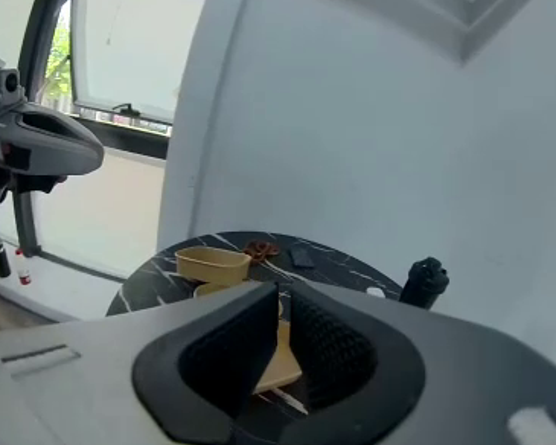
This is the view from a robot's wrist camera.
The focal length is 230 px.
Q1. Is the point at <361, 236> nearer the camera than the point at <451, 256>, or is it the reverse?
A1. The point at <451, 256>.

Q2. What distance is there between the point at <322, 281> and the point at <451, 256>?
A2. 52 cm.

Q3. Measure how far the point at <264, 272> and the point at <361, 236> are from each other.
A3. 48 cm.

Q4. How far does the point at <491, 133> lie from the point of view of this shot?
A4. 59 cm.

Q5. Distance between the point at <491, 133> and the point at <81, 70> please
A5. 197 cm.

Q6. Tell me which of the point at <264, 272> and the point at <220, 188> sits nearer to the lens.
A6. The point at <264, 272>.

